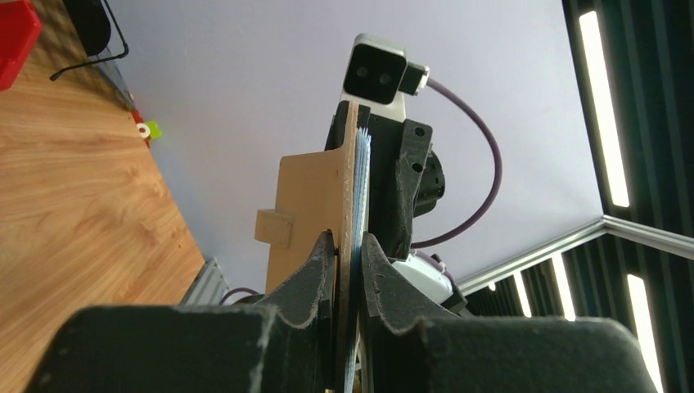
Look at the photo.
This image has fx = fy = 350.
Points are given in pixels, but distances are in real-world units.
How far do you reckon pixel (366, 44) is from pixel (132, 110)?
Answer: Approximately 55.5 cm
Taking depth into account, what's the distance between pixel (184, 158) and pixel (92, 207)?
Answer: Approximately 31.1 cm
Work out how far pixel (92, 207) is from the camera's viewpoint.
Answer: Approximately 41.2 cm
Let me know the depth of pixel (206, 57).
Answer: Approximately 67.7 cm
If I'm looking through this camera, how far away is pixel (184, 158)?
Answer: Approximately 70.7 cm
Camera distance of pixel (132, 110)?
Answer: Approximately 63.1 cm
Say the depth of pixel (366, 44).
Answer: Approximately 25.7 cm
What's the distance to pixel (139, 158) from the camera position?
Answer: Approximately 58.6 cm
